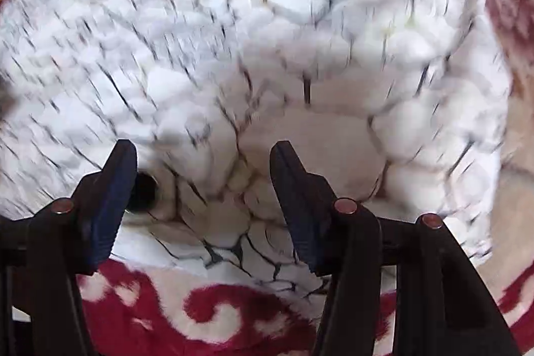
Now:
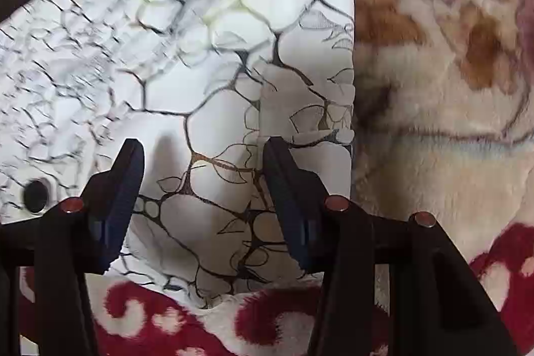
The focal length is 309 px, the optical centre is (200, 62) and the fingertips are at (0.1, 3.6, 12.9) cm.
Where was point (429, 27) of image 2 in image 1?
[524, 83]
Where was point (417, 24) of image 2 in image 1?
[519, 78]
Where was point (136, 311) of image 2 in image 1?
[230, 316]
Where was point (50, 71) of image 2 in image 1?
[138, 27]
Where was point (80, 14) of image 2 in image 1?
out of view
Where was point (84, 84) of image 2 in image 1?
[193, 54]
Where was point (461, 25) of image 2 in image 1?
out of view
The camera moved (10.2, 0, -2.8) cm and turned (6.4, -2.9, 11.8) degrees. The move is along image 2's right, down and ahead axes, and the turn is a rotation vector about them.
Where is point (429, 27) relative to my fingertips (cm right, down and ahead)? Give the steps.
Same point in image 1: (524, 83)
Lens distortion: too large to triangulate
Depth by eye ≈ 14.1 cm
Right of the camera ≈ 13.1 cm
Down from the camera ≈ -2.0 cm
From the fingertips = (right, down, depth) − fingertips = (13.1, -2.0, 14.1) − (0.1, 3.6, 12.9) = (13.0, -5.6, 1.2) cm
Would the fingertips close on that exact spot? no
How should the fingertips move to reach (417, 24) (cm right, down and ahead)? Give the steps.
Same point in image 1: (519, 78)
Lens distortion: too large to triangulate
Depth by eye ≈ 14.5 cm
Right of the camera ≈ 12.5 cm
Down from the camera ≈ -2.2 cm
From the fingertips = (right, down, depth) − fingertips = (12.5, -2.2, 14.5) − (0.1, 3.6, 12.9) = (12.4, -5.8, 1.6) cm
Would the fingertips close on that exact spot? no
